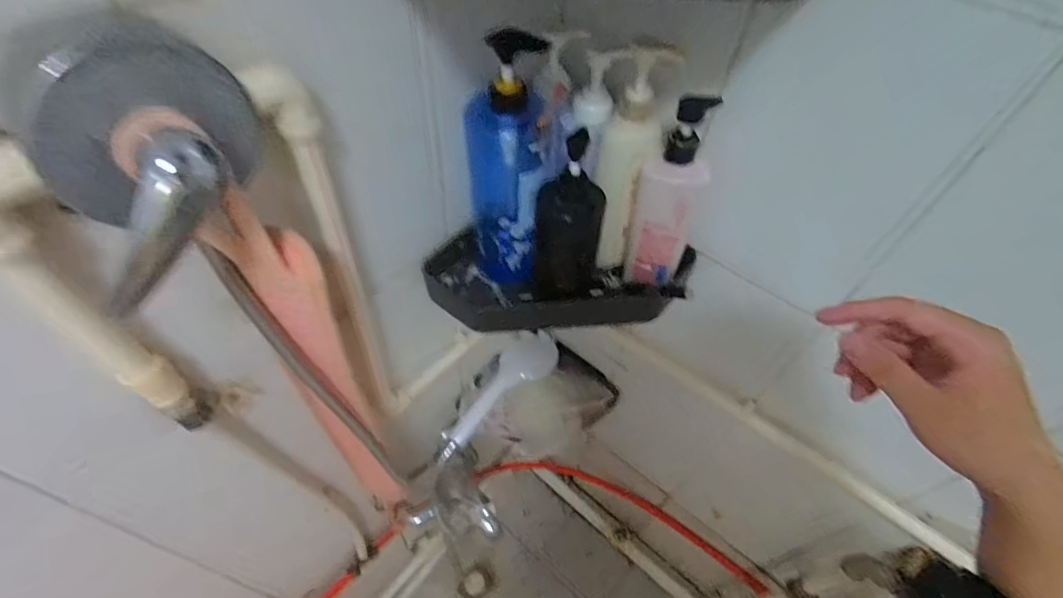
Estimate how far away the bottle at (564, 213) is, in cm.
51.4
